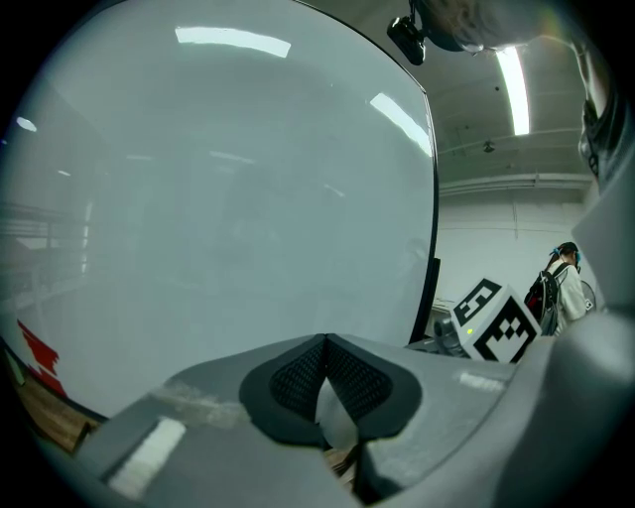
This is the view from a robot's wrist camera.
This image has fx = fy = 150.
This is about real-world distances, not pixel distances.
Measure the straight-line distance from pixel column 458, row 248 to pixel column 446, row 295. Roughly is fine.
around 874 mm
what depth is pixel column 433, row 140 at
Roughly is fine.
around 266 mm
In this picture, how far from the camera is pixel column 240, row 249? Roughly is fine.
around 116 mm
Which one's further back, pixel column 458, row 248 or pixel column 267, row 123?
pixel column 458, row 248
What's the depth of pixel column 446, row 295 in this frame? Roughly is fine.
around 2179 mm
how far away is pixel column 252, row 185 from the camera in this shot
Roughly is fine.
around 115 mm
